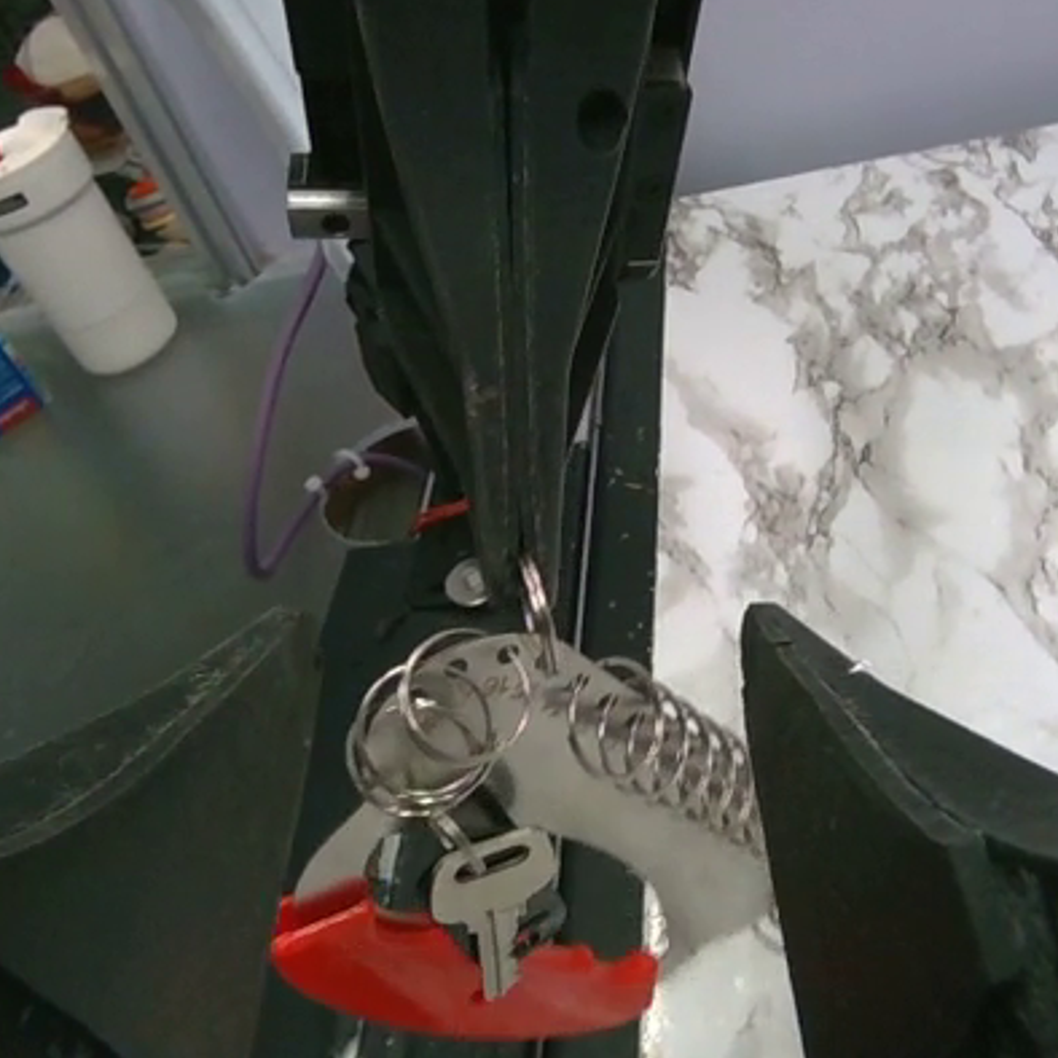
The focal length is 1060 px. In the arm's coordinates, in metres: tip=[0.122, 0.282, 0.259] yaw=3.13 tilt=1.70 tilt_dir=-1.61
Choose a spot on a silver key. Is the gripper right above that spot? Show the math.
Silver key: at (487, 900)
Going straight down, the gripper lands at: (600, 809)
Gap right in the picture ≈ -0.024 m
Gap up in the picture ≈ -0.008 m
Picture right, in the arm's axes = (cos(yaw), sin(yaw)) = (cos(3.13), sin(3.13)) = (-1.000, 0.012)
Picture up, in the arm's axes = (-sin(yaw), cos(yaw)) = (-0.012, -1.000)
Move = gap right * picture right + gap up * picture up = -0.024 * (-1.000, 0.012) + (-0.008) * (-0.012, -1.000) = (0.024, 0.008) m
New position = tip + move = (0.122, 0.282) + (0.024, 0.008) = (0.146, 0.290) m
Length of the move = sqrt(0.024^2 + 0.008^2) = 0.025 m
Lined up (within 0.02 m)? 0.025 >= 0.02, so no
